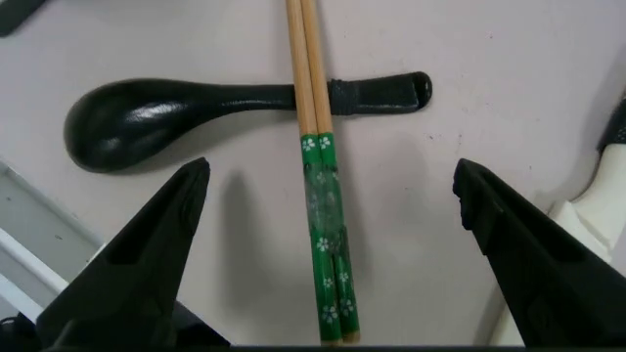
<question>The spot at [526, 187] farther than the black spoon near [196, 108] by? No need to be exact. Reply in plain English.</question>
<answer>Compared with the black spoon near [196, 108], the spot at [526, 187] is farther from the lens by 2cm.</answer>
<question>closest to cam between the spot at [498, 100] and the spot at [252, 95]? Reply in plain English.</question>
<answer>When the spot at [498, 100] and the spot at [252, 95] are compared by distance to the camera, the closer is the spot at [252, 95].</answer>
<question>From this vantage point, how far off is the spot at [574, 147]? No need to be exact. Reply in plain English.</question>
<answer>The camera sees the spot at [574, 147] at a depth of 15cm.</answer>
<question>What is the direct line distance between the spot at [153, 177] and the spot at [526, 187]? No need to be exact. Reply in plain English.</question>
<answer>Measured point to point, the spot at [153, 177] and the spot at [526, 187] are 17cm apart.</answer>
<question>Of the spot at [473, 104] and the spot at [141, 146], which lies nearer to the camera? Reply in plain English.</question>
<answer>For the spot at [473, 104] versus the spot at [141, 146], closer to the camera is the spot at [141, 146].</answer>
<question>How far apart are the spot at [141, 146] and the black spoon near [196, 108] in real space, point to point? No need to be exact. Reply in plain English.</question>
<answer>The Euclidean distance from the spot at [141, 146] to the black spoon near [196, 108] measures 3cm.</answer>
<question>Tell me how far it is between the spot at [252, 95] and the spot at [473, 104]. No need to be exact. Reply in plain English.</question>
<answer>The segment joining the spot at [252, 95] and the spot at [473, 104] has a length of 11cm.</answer>
